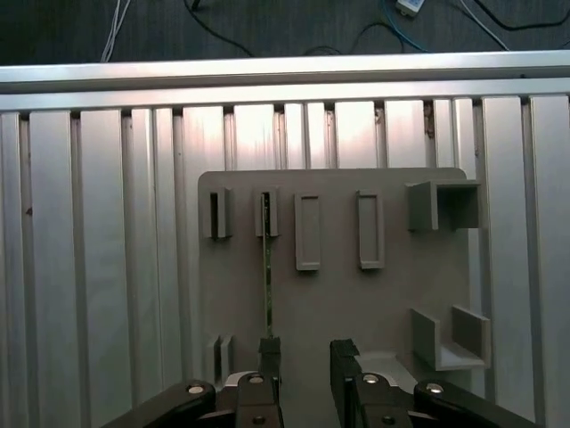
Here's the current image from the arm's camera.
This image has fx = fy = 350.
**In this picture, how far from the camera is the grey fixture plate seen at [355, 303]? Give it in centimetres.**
26.8 cm

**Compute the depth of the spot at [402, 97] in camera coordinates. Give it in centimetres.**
28.0 cm

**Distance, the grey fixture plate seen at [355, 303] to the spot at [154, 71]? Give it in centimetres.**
23.6 cm

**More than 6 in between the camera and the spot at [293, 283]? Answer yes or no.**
yes

